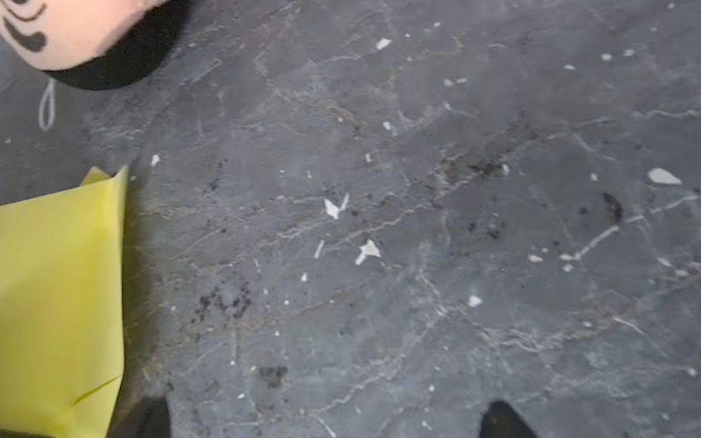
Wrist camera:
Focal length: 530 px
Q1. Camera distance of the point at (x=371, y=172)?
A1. about 232 millimetres

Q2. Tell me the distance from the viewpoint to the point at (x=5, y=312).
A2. about 240 millimetres

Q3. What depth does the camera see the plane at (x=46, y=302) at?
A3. about 249 millimetres

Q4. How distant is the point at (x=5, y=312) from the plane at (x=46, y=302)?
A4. about 16 millimetres

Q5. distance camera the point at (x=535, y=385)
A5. about 197 millimetres

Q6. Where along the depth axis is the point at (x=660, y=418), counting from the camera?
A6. about 183 millimetres

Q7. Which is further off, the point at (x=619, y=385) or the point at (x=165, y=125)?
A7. the point at (x=165, y=125)

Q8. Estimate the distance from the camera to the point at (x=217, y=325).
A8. about 250 millimetres

